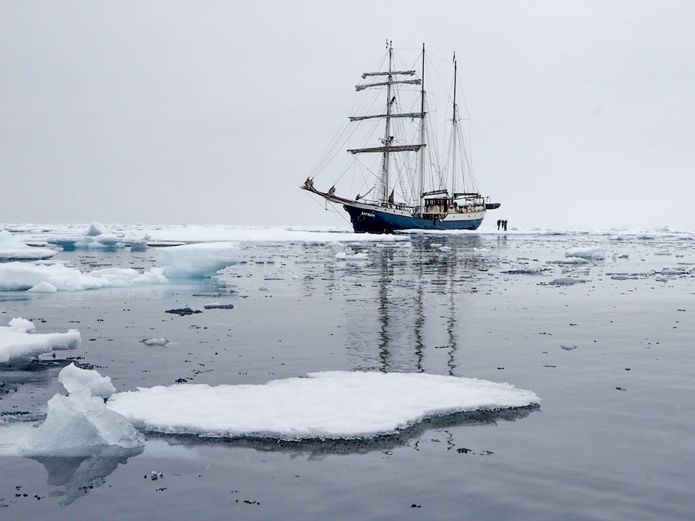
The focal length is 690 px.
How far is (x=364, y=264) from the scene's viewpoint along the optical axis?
29.9 meters

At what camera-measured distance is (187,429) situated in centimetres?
628

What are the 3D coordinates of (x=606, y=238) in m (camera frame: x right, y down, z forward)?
(28.47, -2.44, 74.28)

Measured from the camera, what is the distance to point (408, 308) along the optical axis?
592 inches

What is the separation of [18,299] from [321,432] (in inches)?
525

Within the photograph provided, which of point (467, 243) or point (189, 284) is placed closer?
point (189, 284)

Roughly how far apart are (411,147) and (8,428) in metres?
72.3

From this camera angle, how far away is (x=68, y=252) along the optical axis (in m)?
40.8

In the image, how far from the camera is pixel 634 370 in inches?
347

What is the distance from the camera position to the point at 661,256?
38.7m

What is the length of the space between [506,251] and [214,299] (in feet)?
95.3

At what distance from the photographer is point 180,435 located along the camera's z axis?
20.4 ft

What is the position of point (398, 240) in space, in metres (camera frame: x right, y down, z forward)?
(4.55, -1.77, 60.62)

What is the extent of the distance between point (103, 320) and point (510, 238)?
6376cm

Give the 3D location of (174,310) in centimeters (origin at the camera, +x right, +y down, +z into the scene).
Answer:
(-364, 105, 1478)

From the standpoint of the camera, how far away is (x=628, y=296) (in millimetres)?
17664

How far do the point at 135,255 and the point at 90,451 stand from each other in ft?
106

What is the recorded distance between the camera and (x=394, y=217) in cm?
7533

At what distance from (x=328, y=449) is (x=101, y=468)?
1.81m

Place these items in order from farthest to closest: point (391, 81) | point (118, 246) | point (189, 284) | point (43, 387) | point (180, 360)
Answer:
point (391, 81), point (118, 246), point (189, 284), point (180, 360), point (43, 387)

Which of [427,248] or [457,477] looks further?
[427,248]

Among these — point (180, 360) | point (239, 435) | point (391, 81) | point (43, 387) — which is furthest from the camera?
point (391, 81)

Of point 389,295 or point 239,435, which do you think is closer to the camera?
point 239,435
